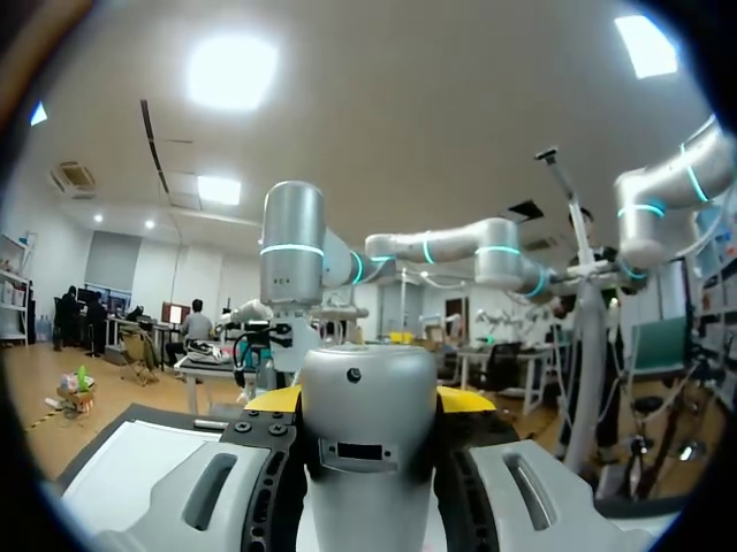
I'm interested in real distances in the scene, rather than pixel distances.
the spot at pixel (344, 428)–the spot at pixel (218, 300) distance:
15.5 feet
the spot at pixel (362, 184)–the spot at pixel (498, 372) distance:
8.5 feet
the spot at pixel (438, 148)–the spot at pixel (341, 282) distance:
6.7 feet
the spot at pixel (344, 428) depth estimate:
0.2 feet
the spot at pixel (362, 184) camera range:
8.6 feet
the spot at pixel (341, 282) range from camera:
1.6 feet
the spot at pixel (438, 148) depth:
6.4 feet
